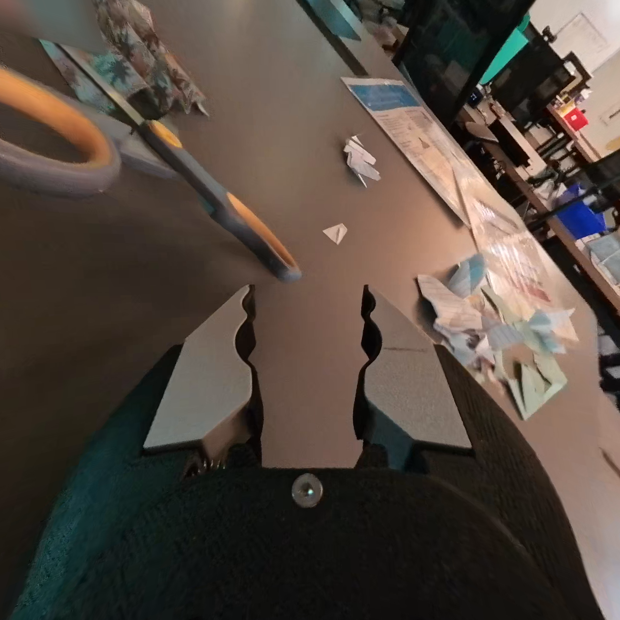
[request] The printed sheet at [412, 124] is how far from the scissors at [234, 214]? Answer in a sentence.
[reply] It comes to 44 cm.
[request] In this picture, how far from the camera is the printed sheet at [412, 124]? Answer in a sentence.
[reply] The printed sheet at [412, 124] sits about 44 cm away.
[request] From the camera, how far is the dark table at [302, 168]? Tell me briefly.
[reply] Approximately 26 cm.
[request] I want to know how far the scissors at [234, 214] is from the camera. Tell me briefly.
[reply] Estimated at 15 cm.
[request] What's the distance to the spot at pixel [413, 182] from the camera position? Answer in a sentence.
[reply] I'd estimate 36 cm.
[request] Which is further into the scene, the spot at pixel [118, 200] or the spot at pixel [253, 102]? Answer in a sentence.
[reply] The spot at pixel [253, 102] is farther.
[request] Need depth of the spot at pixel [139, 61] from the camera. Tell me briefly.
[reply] Close to 20 cm.
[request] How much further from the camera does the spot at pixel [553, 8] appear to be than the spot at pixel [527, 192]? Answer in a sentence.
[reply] The spot at pixel [553, 8] sits 352 cm further back.
